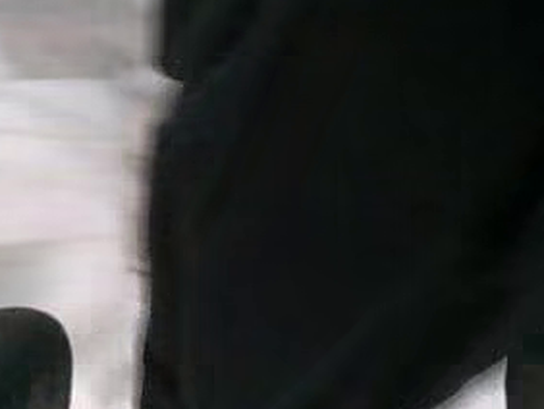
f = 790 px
**Question:** Quick one: point column 537, row 402 or point column 6, row 386, which is farther out from the camera?
(a) point column 537, row 402
(b) point column 6, row 386
**Answer:** a

**Question:** From this vantage point, how far off is point column 8, row 392?
(a) 2.8 inches
(b) 5.7 inches
**Answer:** a

**Question:** What's the z-distance of point column 14, row 284 from the camera?
(a) 35.8 inches
(b) 22.5 inches
**Answer:** a

**Question:** Is point column 531, row 404 less than 8 inches away from where the picture was taken?
(a) Yes
(b) No
**Answer:** a

